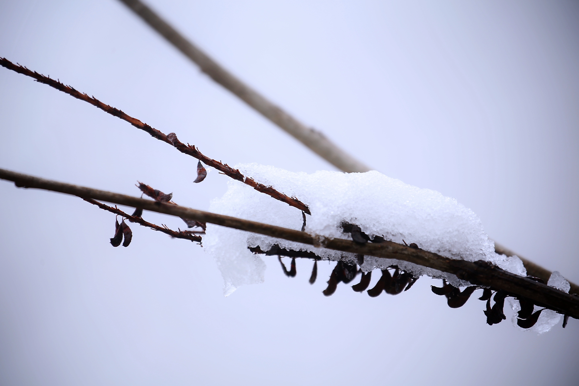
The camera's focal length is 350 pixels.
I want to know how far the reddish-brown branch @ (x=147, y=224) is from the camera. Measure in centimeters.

11.9

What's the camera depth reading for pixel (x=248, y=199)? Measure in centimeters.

13.2

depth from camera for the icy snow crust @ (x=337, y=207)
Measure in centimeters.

12.1

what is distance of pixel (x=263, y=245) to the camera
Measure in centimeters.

12.4

